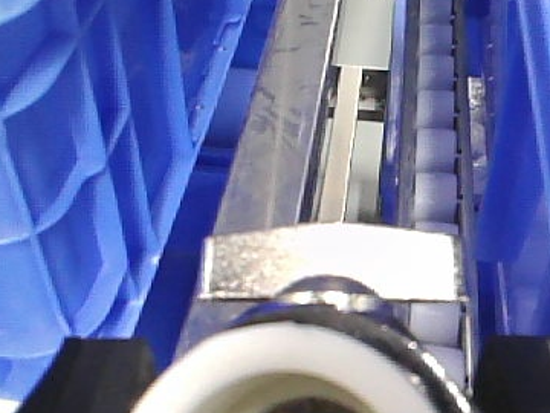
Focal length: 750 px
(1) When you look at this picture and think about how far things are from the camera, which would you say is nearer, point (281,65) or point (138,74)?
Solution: point (138,74)
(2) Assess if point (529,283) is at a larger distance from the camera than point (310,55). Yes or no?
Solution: no
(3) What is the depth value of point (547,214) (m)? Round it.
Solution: 0.17
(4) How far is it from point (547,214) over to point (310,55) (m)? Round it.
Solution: 0.26
